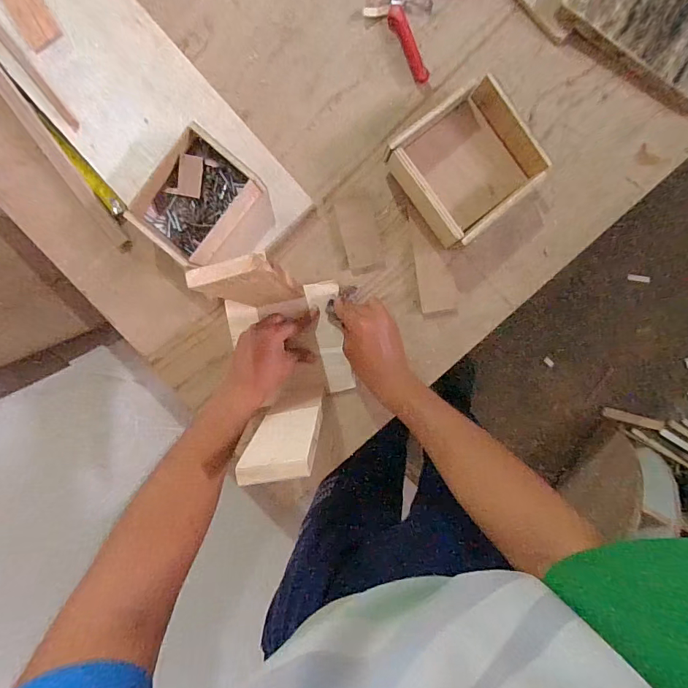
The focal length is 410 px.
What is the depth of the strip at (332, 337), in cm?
56.4
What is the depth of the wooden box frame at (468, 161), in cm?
51.4
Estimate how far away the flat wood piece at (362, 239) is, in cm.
55.5
